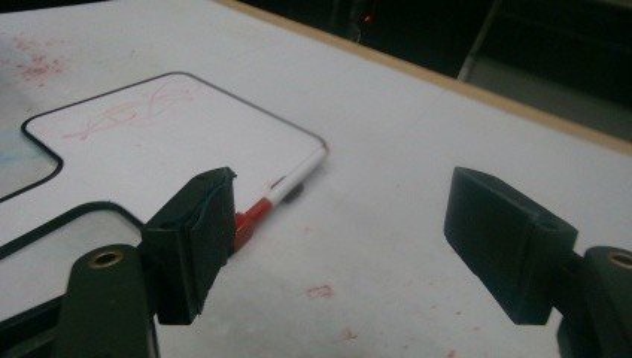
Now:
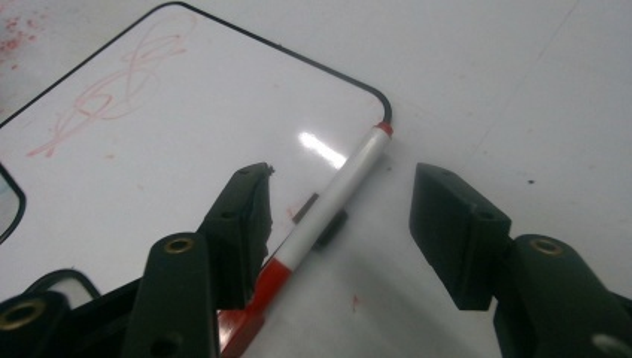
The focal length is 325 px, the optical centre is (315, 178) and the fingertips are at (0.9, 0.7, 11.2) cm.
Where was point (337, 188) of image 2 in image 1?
[296, 173]
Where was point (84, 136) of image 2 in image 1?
[114, 132]
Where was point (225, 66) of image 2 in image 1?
[223, 111]
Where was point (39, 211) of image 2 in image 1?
[76, 169]
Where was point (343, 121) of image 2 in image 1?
[296, 148]
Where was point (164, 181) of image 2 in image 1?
[181, 162]
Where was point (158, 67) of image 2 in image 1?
[173, 104]
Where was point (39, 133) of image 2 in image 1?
[73, 126]
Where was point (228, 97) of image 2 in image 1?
[225, 127]
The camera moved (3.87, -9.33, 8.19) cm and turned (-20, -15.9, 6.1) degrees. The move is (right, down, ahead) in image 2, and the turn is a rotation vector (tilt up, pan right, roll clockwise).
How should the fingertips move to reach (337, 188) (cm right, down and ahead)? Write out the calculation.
In image 1: (296, 173)
Lens distortion: small
Corrected for the turn = (296, 173) rotated by (20, 15.9, -6.1) degrees = (383, 49)
Shift in y = 49 − 188 = -139 px
Pixels from centre = 49 − 178 = -129 px
Depth = (focal length × move down − pixels from centre × move ahead) / shift = (325 × (-9.33) − (-129) × 8.19) / (-139) = (-3032.25 − (-1056.51)) / (-139) = -1975.74 / (-139) = 14.2 cm
Right of the camera = (x − centre x) × depth / focal length = (337 − 315) × 14.2 / 325 = 1.0 cm
Down from the camera = (y − centre y) × depth / focal length = (188 − 178) × 14.2 / 325 = 0.4 cm
Offset = (right, down, depth) − fingertips = (1.0, 0.4, 14.2) − (0.9, 0.7, 11.2) = (0.1, -0.3, 3.0) cm
Between the fingers? no
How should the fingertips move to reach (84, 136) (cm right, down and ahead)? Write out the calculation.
In image 1: (114, 132)
Lens distortion: small
Corrected for the turn = (114, 132) rotated by (20, 15.9, -6.1) degrees = (201, 37)
Shift in x = 201 − 84 = 117 px
Pixels from centre = 201 − 315 = -114 px
Depth = (focal length × move right − pixels from centre × move ahead) / shift = (325 × 3.87 − (-114) × 8.19) / 117 = (1257.75 − (-933.66)) / 117 = 2191.41 / 117 = 18.7 cm
Right of the camera = (x − centre x) × depth / focal length = (84 − 315) × 18.7 / 325 = -13.3 cm
Down from the camera = (y − centre y) × depth / focal length = (136 − 178) × 18.7 / 325 = -2.4 cm
Offset = (right, down, depth) − fingertips = (-13.3, -2.4, 18.7) − (0.9, 0.7, 11.2) = (-14.2, -3.1, 7.5) cm
Between the fingers? no
